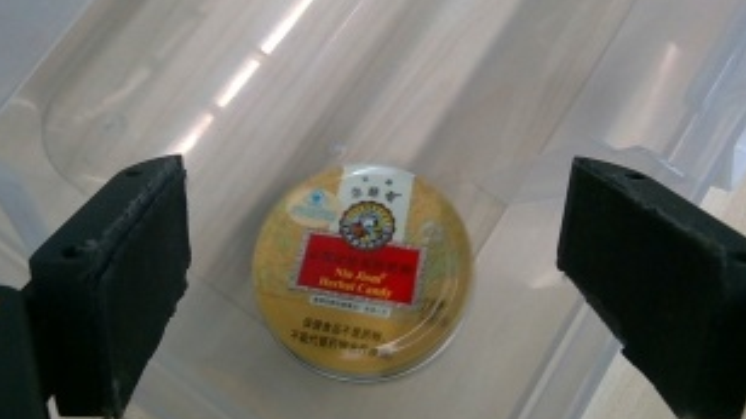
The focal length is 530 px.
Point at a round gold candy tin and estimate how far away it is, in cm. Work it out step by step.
Pixel: (362, 250)
Edge pixels: (253, 272), (471, 272)
Span in the image = 471 − 253 = 218 px
Physical span ≈ 7.4 cm
Depth = focal length × physical span / span in the image = 530 × 7.4 / 218 = 18.0 cm
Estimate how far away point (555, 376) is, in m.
0.199
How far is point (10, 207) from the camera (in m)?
0.204
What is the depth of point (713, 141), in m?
0.216
